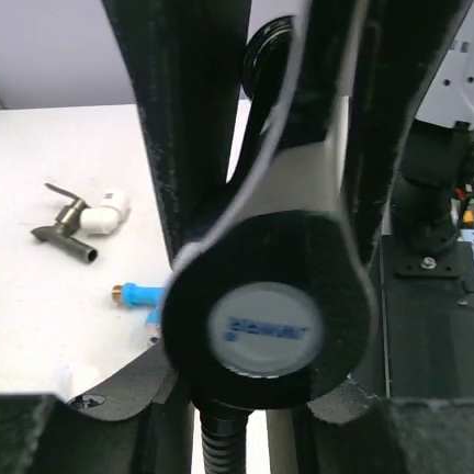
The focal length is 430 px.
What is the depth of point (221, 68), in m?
0.075
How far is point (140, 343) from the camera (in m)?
0.474
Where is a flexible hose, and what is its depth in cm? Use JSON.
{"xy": [224, 428], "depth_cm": 9.4}
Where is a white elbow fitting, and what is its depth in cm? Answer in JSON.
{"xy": [99, 219], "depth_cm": 55.5}
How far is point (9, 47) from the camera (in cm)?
75.8
